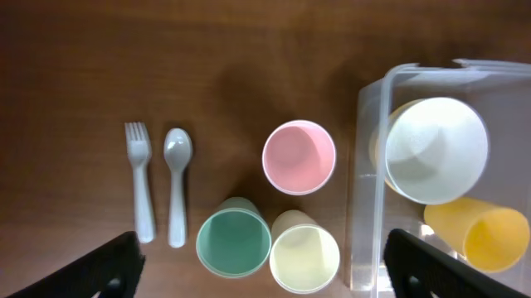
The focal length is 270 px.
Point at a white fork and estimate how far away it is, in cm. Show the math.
Location: (138, 146)
Edge pixels: (136, 123), (147, 242)
Apparent size = sqrt((147 - 136)^2 + (242 - 123)^2) = 120 px
True size: about 16.0 cm
Distance = focal length * true size / apparent size = 270 * 16.0 / 120 = 36.0 cm
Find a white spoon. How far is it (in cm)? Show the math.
Location: (177, 143)
Edge pixels: (178, 128), (178, 247)
Apparent size = 247 - 128 = 119 px
True size: about 15.9 cm
Distance = focal length * true size / apparent size = 270 * 15.9 / 119 = 36.1 cm
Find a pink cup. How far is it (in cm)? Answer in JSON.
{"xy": [299, 148], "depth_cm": 32.0}
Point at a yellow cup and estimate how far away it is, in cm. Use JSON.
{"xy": [499, 232], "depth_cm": 30.6}
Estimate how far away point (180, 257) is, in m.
0.37
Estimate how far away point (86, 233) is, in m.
0.36
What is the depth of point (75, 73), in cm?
33.8
